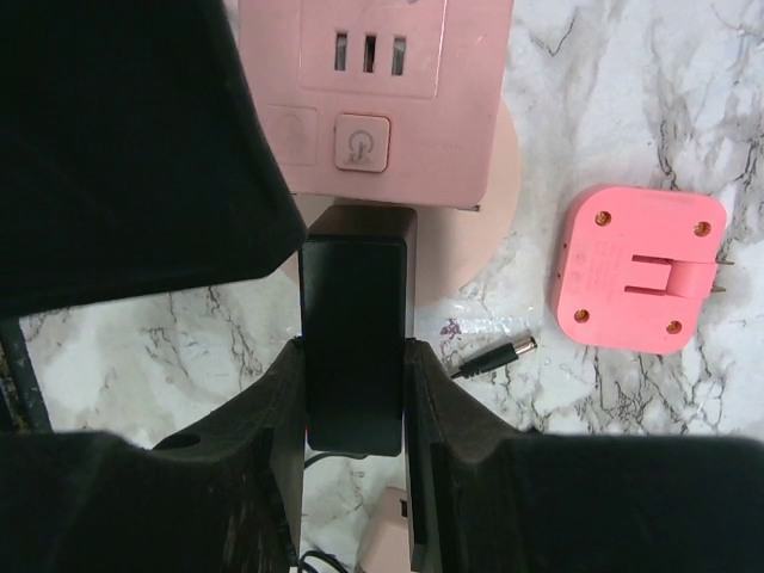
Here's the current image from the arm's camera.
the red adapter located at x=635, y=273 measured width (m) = 0.059
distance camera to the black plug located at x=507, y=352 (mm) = 209
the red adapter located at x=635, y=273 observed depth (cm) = 18.2
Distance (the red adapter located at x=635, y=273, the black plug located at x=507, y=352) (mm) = 61
